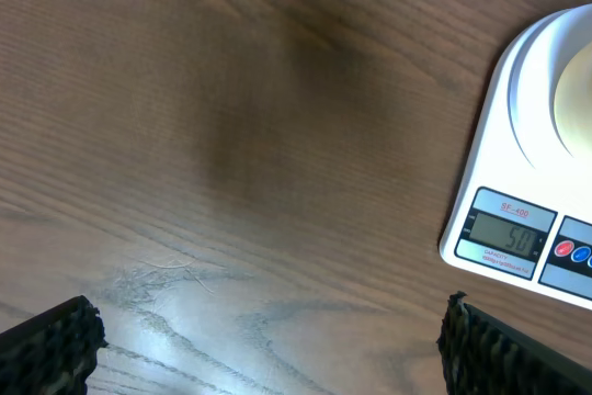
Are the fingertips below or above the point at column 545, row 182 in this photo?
Below

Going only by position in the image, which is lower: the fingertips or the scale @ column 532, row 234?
The fingertips

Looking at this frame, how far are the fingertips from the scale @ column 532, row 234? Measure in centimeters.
Approximately 26 centimeters

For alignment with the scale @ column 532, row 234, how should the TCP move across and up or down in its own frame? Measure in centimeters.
Right: 19 centimeters and down: 7 centimeters

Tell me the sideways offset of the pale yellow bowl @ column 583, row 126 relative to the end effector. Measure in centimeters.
Right: 20 centimeters

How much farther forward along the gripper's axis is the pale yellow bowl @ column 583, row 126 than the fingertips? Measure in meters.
Approximately 0.16 meters

